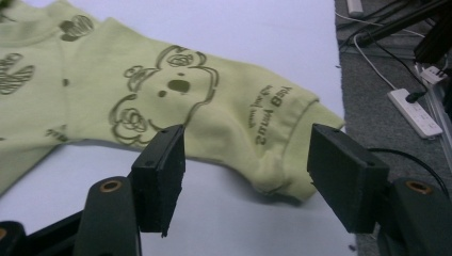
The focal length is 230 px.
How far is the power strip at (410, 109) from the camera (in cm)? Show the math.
Physical size ≈ 22.9 cm
Edge pixels: (394, 90), (433, 136)
Size in pixels = sqrt((433 - 394)^2 + (136 - 90)^2) = 60 px
Depth = focal length * physical size / size in pixels = 230 * 22.9 / 60 = 87.8 cm
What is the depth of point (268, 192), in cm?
12.0
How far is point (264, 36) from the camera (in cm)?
20.0
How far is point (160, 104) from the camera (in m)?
0.154
